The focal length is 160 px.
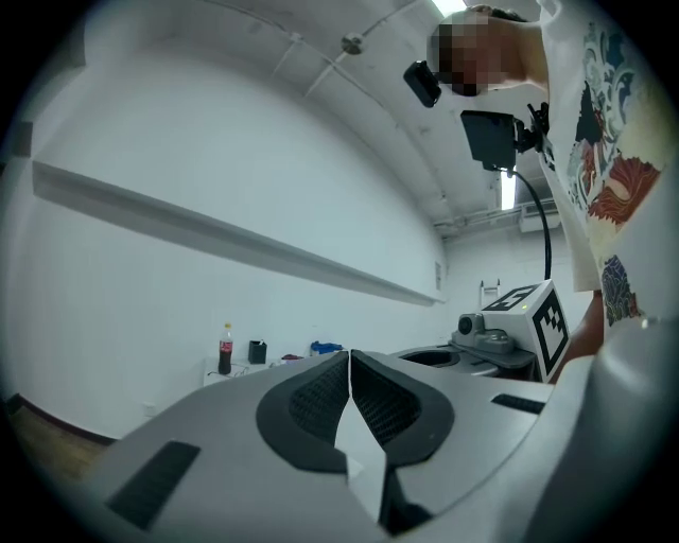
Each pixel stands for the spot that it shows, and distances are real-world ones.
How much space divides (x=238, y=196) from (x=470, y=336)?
1103mm

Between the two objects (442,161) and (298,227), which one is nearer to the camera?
(298,227)

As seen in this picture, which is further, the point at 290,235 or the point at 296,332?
the point at 296,332

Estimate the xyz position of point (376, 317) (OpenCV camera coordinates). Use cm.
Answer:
(35.4, 52.9, 174.4)

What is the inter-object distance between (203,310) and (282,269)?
1.860 feet

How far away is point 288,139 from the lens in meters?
1.029

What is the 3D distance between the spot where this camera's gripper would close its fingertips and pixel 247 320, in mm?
1026

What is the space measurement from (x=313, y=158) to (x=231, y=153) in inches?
26.02

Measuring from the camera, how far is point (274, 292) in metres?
1.035

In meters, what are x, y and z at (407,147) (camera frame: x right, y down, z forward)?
(0.837, -1.627, 1.737)

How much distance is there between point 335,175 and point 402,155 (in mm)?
1258

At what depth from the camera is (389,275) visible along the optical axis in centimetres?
174.4

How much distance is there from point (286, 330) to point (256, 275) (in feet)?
1.433

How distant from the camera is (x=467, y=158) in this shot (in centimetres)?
178.7

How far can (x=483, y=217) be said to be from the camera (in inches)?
105.63

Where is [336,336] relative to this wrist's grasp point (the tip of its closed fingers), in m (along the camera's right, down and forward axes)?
(-0.076, 0.528, 1.238)

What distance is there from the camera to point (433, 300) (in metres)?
2.958

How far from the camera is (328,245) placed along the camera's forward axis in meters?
1.205

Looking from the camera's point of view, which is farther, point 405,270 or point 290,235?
point 405,270

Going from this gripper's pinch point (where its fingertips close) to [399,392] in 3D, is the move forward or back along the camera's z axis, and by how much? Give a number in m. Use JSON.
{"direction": "back", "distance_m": 0.048}

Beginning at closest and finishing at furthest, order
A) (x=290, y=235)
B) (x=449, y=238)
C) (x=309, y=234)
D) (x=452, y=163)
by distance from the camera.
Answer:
(x=290, y=235)
(x=309, y=234)
(x=452, y=163)
(x=449, y=238)

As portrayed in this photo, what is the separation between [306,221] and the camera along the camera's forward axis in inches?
42.95

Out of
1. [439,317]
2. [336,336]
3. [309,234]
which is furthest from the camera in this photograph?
[439,317]

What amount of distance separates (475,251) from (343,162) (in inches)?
141.43

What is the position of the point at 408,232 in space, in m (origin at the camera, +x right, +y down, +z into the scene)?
(0.955, -0.564, 2.254)

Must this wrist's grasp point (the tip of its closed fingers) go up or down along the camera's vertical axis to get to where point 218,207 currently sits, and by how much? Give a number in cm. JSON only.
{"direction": "up", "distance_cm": 39.6}

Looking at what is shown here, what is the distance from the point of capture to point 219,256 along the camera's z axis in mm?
818
